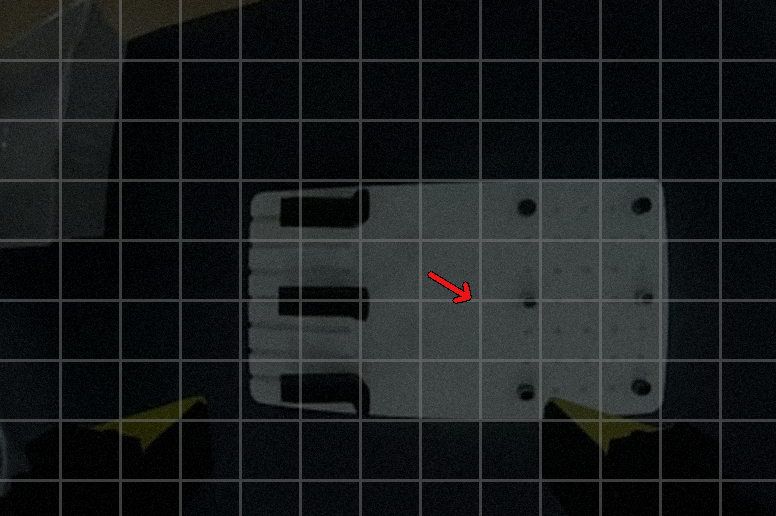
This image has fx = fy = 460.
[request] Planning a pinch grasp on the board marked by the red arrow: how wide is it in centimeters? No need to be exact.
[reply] 16
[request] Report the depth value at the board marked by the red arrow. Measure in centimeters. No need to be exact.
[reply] 30
